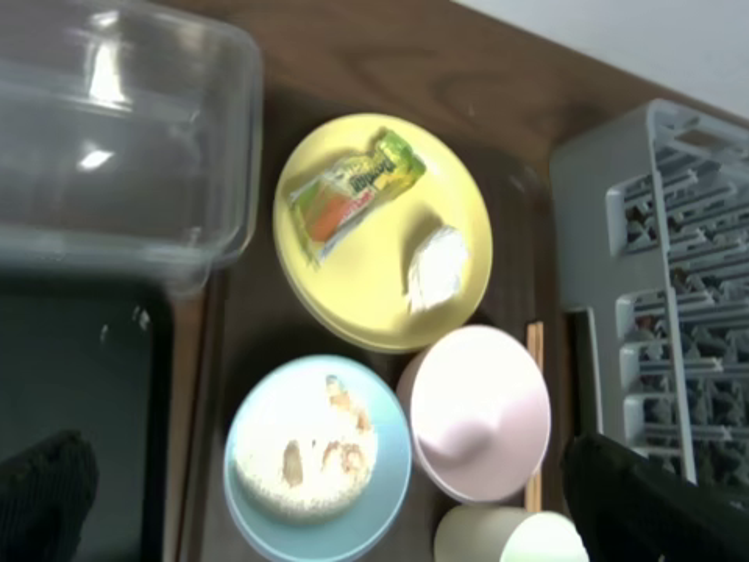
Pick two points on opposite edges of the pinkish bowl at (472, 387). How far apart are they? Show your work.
Actual size ≈ 12.0 cm
Edges: (455, 331), (501, 498)
Size in pixels = √((501 - 455)² + (498 - 331)²) = 173 px
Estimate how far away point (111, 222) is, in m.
0.327
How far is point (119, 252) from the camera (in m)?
0.238
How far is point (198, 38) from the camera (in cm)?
28.3
